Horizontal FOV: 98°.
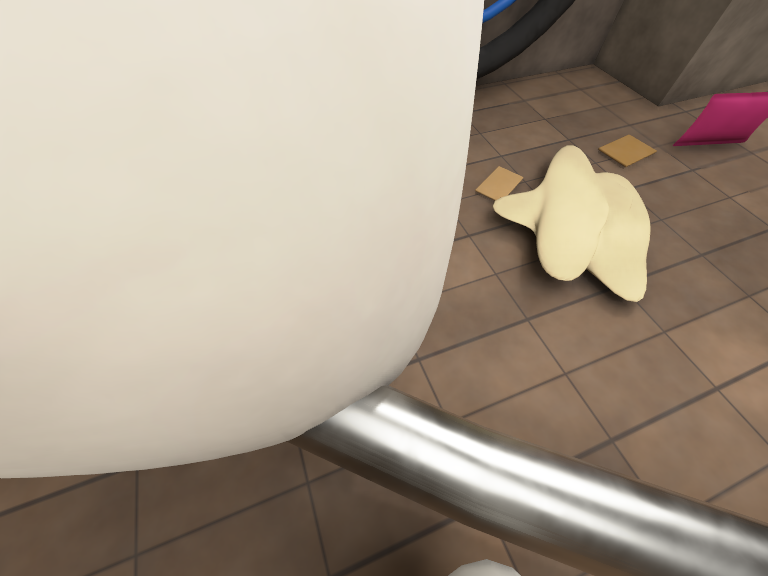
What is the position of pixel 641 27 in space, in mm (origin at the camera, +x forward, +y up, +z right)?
(1022, 794, 785)

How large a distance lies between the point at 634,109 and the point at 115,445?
1.402 m

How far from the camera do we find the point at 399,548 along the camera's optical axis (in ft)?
1.409

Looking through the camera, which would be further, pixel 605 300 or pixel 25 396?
pixel 605 300

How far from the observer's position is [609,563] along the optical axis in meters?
0.300

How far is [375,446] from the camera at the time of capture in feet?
1.083

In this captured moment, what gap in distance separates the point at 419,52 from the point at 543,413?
537 millimetres

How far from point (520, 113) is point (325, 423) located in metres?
1.051

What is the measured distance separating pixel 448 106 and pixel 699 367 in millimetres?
679

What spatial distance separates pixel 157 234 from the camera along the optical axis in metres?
0.115

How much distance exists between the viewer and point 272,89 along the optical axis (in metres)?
0.110

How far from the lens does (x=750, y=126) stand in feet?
2.906

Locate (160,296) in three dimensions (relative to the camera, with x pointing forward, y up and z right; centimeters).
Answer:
(13.0, -0.3, -8.6)

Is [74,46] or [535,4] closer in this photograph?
[74,46]

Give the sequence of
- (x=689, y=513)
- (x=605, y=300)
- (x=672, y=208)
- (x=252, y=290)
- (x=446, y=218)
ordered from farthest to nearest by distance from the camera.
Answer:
(x=672, y=208) → (x=605, y=300) → (x=689, y=513) → (x=446, y=218) → (x=252, y=290)

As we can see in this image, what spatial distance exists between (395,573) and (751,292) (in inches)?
32.54

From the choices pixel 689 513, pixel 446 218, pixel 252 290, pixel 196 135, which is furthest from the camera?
pixel 689 513

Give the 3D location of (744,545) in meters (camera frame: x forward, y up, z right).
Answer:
(0.296, -0.228, 0.319)

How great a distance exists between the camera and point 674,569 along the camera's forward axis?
29.1 cm

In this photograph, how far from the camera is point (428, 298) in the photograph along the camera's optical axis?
11.99 inches

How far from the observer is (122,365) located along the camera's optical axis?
0.462ft

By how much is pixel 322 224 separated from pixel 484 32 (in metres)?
1.122

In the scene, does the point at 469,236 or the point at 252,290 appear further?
the point at 469,236
